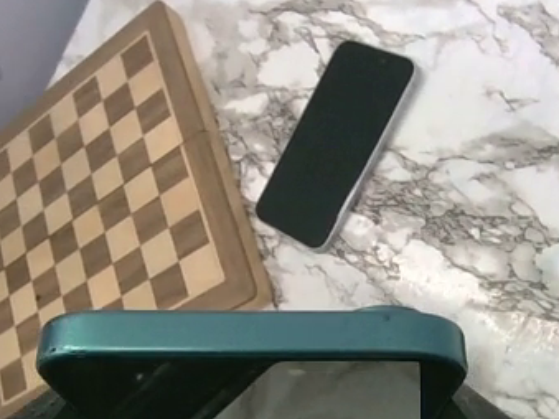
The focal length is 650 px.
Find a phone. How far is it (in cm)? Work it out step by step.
Pixel: (337, 141)
Endpoints: (287, 235), (382, 52)
Size in pixels = √((382 - 287)² + (235 - 52)²) = 206 px
Physical size ≈ 14.4 cm
Distance from the camera = focal length × physical size / size in pixels = 650 × 14.4 / 206 = 45.4 cm
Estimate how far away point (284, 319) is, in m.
0.10
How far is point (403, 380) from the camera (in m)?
0.11
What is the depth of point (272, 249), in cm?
48.1
